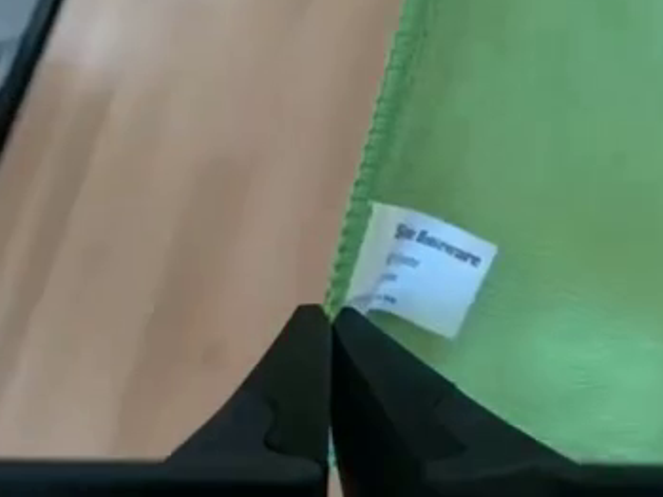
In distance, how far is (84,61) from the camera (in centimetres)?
47.2

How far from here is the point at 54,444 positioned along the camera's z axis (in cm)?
37.3

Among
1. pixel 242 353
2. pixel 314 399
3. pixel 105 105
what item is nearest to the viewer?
pixel 314 399

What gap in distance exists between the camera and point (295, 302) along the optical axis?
0.36m

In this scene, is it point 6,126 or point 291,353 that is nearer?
point 291,353

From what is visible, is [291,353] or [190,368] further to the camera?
[190,368]

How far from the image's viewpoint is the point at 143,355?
37.5 cm

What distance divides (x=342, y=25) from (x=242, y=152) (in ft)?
0.35

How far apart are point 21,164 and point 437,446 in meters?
0.48

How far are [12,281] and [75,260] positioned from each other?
5.6cm

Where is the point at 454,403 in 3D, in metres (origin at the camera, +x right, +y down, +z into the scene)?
(0.014, 0.018, 0.075)

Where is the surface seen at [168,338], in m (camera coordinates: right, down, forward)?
(-0.102, 0.056, 0.374)

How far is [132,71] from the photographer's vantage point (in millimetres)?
453

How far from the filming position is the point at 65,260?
0.42 meters

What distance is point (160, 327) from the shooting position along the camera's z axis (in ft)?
1.24

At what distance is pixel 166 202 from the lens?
407 millimetres

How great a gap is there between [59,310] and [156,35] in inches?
8.58

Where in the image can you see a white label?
[418,270]
